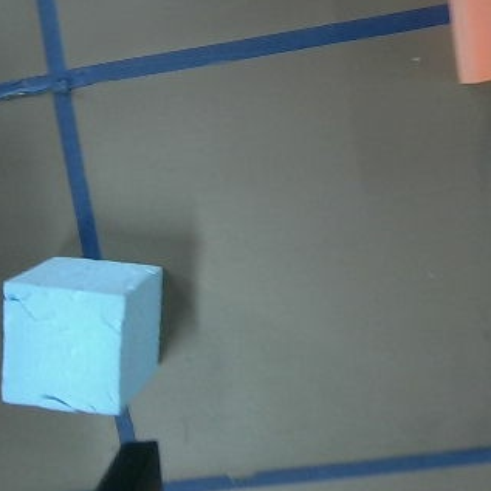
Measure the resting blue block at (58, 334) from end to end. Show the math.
Actual size ≈ 7.7 cm
Opposite edges: (3, 332), (158, 339)
Size in pixels = √((158 − 3)² + (339 − 332)²) = 155 px
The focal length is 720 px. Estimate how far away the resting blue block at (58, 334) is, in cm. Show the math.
Distance = focal length × actual size / size in pixels = 720 × 7.7 / 155 = 35.8 cm
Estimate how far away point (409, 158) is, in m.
0.37
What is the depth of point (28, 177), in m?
0.39
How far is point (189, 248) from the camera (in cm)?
39.0
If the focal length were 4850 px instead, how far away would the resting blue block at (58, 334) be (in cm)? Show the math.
Distance = focal length × actual size / size in pixels = 4850 × 7.7 / 155 = 240.9 cm
